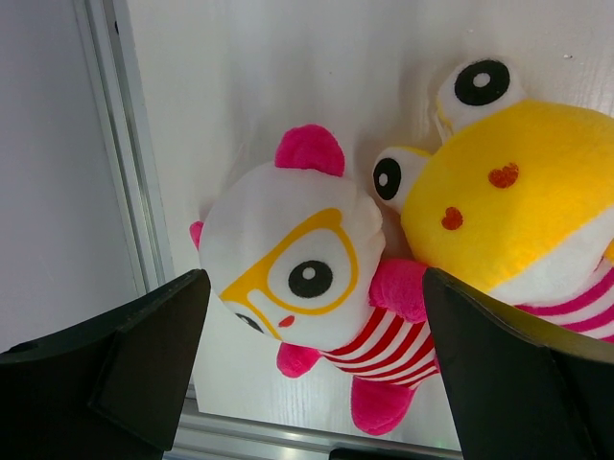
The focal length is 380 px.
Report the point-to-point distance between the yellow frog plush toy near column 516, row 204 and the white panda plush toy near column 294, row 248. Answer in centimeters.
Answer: 10.0
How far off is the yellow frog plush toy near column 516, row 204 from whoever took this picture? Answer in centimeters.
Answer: 15.6
